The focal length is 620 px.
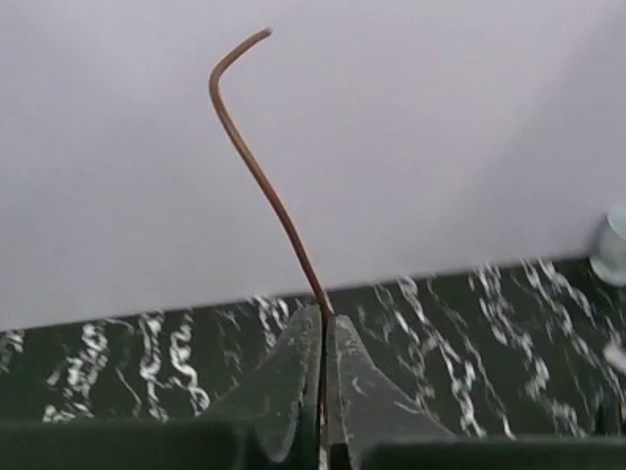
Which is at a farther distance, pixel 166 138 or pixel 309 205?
pixel 309 205

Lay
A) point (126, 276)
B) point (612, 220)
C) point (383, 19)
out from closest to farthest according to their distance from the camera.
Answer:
point (383, 19), point (126, 276), point (612, 220)

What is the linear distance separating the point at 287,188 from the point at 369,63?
18.6 centimetres

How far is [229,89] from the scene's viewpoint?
0.651 metres

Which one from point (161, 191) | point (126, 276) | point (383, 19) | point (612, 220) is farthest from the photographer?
point (612, 220)

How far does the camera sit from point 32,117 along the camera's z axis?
609 mm

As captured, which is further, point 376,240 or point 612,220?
point 612,220

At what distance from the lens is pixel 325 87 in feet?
2.245

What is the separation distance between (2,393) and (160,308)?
0.219 m

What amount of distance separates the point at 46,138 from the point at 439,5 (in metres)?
0.429

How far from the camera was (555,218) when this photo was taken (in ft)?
3.226

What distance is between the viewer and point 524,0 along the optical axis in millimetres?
679

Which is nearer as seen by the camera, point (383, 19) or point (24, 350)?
point (383, 19)

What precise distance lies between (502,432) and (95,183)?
1.831ft

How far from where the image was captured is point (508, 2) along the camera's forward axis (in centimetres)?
67.5

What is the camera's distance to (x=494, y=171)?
0.862 metres

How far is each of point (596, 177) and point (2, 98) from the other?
81.3 centimetres

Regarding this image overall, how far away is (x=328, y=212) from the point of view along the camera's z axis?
0.820 meters

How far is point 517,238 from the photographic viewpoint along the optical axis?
3.251 feet

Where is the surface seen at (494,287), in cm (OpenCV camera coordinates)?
(27.5, 8.0, 92.0)

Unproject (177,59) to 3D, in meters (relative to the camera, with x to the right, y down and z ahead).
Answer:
(-0.133, -0.172, 0.610)

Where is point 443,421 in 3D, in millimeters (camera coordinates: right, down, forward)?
(159, 228, 738)

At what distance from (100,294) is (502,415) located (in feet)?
1.752
